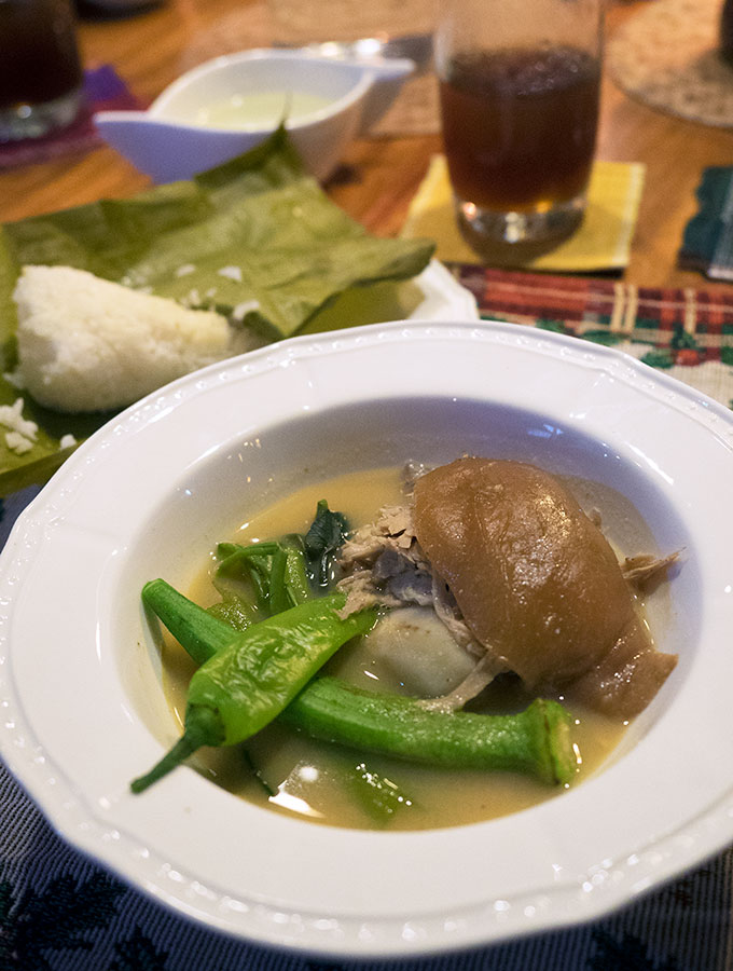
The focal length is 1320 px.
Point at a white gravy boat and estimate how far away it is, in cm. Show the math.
Position in the image: (256, 78)
Edge pixels: (105, 140), (413, 69)
Apparent size = sqrt((413 - 105)^2 + (140 - 69)^2) = 316 px
True size: about 15.8 cm
Distance = focal length * true size / apparent size = 1320 * 15.8 / 316 = 66.0 cm
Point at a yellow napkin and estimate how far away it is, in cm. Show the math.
Position in the image: (570, 252)
Edge pixels: (406, 220), (635, 220)
Apparent size = 635 - 406 = 229 px
True size: about 10.8 cm
Distance = focal length * true size / apparent size = 1320 * 10.8 / 229 = 62.3 cm
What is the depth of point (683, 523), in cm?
39.8
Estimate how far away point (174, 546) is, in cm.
42.6
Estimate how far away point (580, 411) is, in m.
0.434
